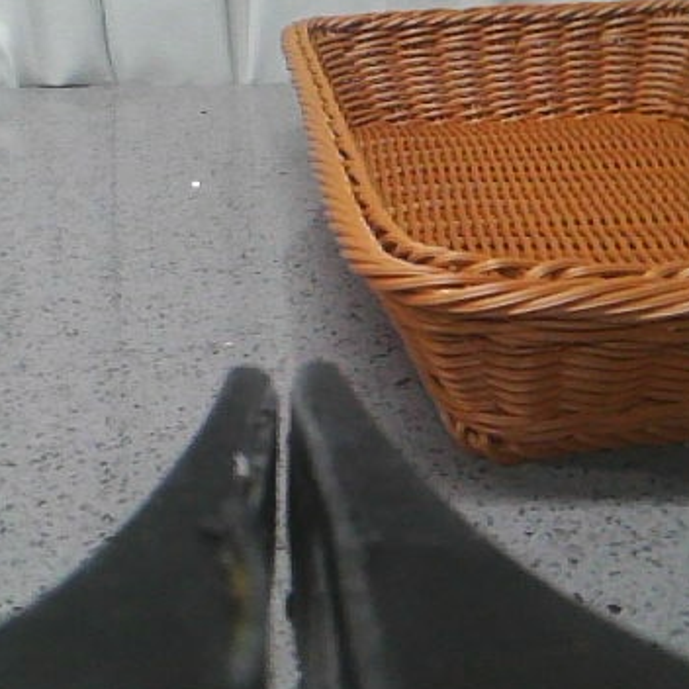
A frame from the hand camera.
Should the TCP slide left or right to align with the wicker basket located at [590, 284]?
My answer: right.

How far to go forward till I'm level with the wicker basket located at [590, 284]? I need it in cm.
About 9.6 cm along the axis.

